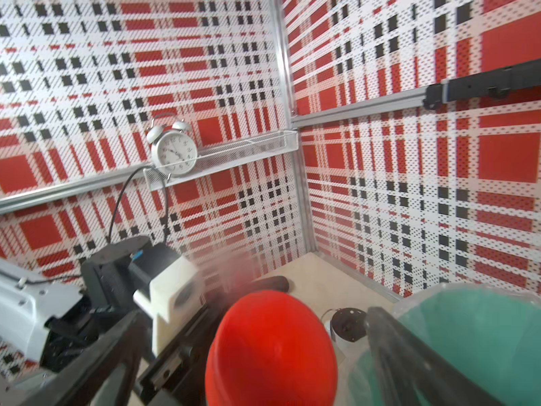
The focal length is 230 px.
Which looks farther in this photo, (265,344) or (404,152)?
(404,152)

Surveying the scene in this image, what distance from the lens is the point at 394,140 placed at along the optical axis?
1.733 ft

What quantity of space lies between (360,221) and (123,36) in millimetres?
790

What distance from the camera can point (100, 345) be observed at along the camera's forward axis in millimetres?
69

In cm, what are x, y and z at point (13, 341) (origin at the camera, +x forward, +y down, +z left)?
(23.0, 14.1, 28.3)

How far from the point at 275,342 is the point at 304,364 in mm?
16

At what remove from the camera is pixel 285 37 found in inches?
28.21

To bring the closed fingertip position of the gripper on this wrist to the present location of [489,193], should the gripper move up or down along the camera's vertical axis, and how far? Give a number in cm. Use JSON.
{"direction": "up", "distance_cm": 6.4}

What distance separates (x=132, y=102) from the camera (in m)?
0.57

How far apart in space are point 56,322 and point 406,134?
2.091 ft

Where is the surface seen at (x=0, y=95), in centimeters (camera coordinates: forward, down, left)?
(45.0, -21.9, 59.3)

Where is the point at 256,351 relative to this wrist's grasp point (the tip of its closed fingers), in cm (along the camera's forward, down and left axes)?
(1.2, 1.6, 0.0)

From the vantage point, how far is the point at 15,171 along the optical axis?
48.5cm

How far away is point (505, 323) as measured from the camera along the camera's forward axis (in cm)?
24.6

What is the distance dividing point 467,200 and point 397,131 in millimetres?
179

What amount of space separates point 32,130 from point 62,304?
0.48m

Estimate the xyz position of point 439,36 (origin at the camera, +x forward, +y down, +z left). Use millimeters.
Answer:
(402, -263, -283)

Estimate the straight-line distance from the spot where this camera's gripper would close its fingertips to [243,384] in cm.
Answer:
2.4

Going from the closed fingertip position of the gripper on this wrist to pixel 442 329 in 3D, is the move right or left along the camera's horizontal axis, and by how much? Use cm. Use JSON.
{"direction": "right", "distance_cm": 18.6}

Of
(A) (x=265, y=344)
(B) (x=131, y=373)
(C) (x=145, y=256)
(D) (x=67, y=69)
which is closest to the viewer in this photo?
(B) (x=131, y=373)

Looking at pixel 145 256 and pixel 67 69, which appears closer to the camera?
pixel 145 256

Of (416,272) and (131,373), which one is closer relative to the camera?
(131,373)

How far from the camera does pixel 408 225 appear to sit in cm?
57.3

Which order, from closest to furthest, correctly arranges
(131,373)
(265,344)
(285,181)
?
(131,373) → (265,344) → (285,181)

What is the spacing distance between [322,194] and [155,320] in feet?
2.29

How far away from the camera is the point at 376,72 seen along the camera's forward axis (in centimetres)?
50.9

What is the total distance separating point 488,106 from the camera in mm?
383
